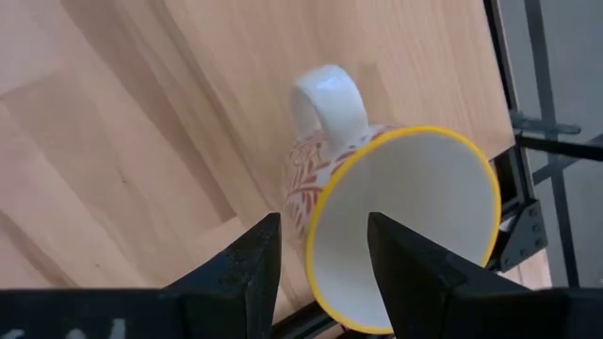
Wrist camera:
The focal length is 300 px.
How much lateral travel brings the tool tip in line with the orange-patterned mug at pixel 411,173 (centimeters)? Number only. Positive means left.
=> -3.6
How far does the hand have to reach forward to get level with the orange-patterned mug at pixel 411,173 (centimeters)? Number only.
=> 2.2
